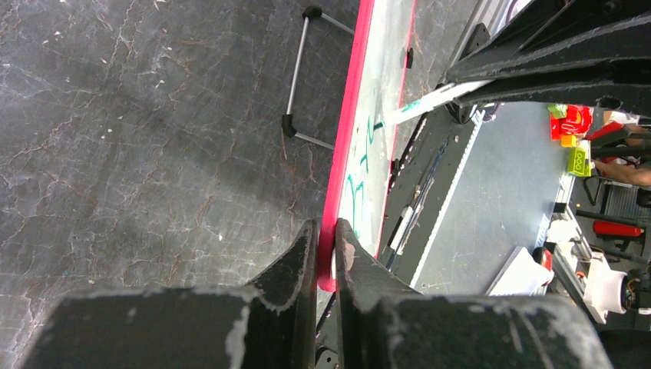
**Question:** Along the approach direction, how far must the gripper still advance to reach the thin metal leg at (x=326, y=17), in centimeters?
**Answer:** 33 centimeters.

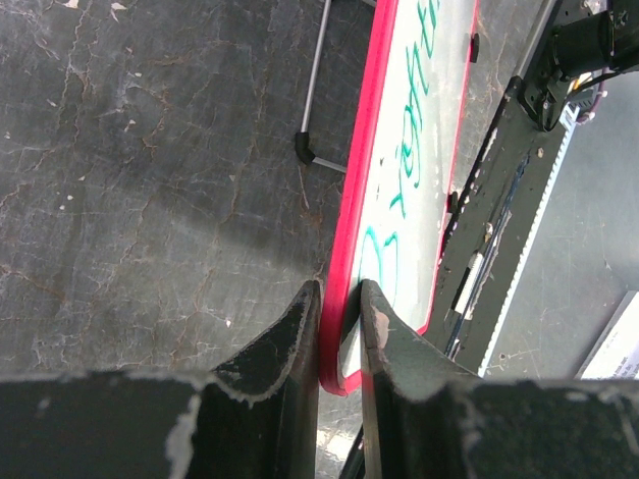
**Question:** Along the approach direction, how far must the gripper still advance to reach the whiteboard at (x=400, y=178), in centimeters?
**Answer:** 5 centimeters.

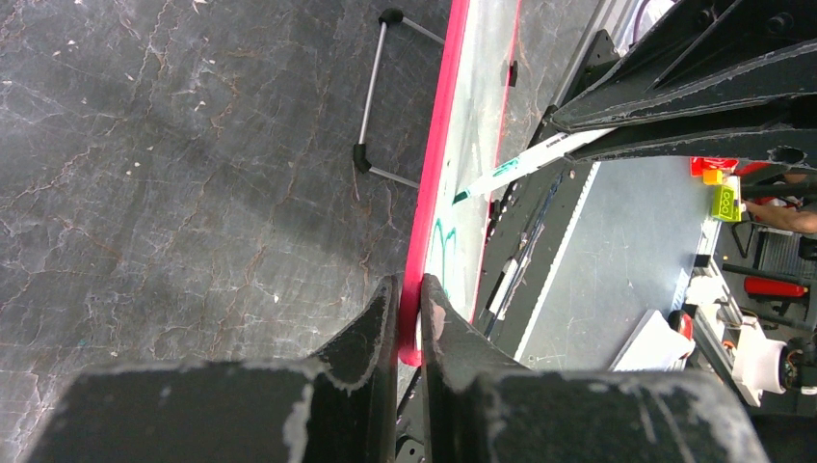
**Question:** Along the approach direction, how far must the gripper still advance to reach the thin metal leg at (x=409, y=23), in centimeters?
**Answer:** 33 centimeters.

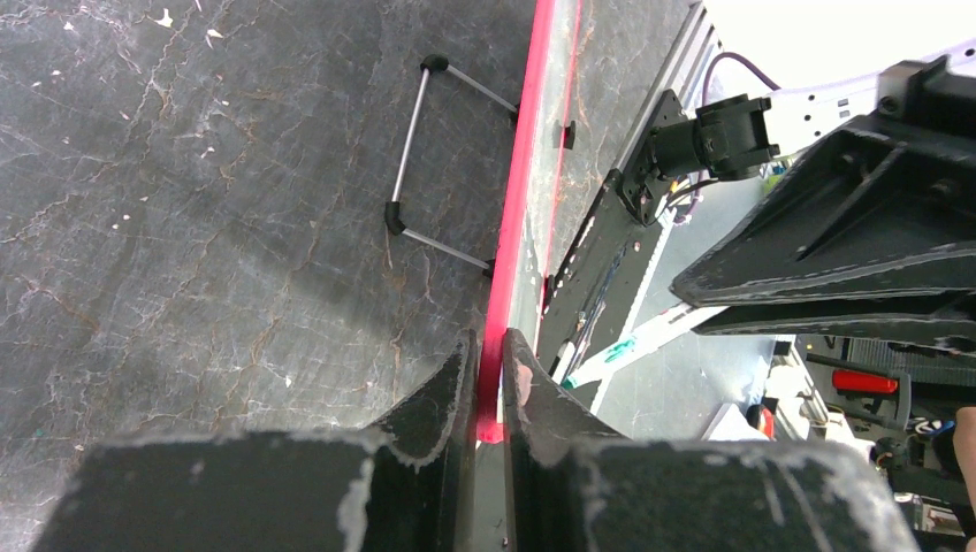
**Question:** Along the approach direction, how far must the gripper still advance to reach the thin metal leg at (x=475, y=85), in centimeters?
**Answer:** 33 centimeters.

